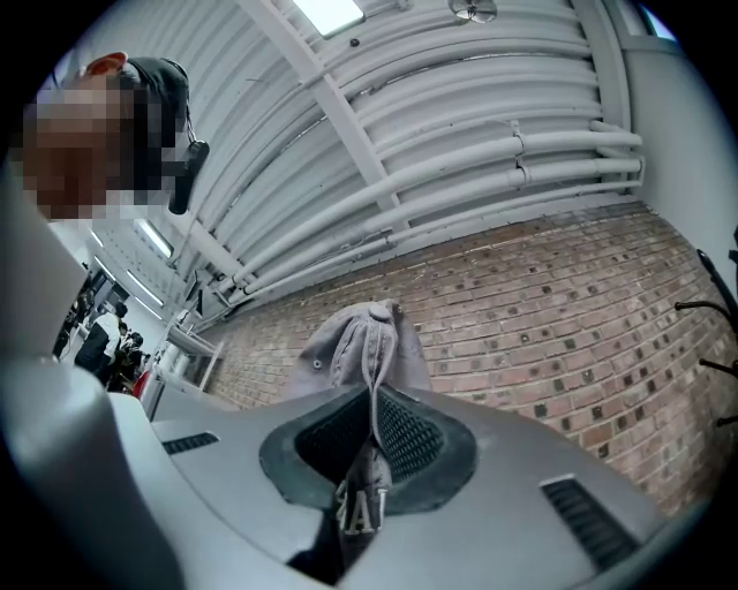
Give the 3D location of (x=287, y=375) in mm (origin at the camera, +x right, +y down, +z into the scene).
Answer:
(-474, 466, 896)

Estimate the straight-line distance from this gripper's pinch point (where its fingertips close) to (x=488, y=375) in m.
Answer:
0.57

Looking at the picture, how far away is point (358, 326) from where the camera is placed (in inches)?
4.79

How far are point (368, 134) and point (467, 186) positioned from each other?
71.8 centimetres

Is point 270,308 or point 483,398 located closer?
point 483,398

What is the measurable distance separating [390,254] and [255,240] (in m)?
1.46

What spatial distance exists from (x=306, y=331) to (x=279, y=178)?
3.919 feet

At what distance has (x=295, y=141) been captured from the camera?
916mm

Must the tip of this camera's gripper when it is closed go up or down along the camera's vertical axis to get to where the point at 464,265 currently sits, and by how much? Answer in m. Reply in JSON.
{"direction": "up", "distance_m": 0.199}

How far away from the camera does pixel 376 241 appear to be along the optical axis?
3.426ft

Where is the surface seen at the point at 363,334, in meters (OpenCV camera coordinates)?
(-0.004, 0.028, 0.118)

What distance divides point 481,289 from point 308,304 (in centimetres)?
113.2

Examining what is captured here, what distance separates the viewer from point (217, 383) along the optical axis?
49.72 inches

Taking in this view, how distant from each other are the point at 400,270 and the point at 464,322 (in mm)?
503

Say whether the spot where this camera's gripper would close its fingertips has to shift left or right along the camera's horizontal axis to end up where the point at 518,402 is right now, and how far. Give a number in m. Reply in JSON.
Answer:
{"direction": "right", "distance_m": 0.443}

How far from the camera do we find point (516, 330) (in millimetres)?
501

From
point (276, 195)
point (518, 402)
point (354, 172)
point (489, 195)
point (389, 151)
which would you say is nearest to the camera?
point (518, 402)

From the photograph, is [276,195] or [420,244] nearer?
[420,244]

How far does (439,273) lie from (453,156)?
579 mm

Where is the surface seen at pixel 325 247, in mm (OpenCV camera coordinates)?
(-290, -311, 1100)

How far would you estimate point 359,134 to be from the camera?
0.77 metres

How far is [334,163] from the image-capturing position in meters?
1.03

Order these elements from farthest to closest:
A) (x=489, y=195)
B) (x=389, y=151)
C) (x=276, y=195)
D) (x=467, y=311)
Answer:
(x=276, y=195) → (x=389, y=151) → (x=489, y=195) → (x=467, y=311)

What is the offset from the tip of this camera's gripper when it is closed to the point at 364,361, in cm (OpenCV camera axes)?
(0.4, -0.9, 0.3)

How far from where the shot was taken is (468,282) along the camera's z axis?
0.73 metres

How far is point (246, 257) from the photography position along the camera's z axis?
182.9cm
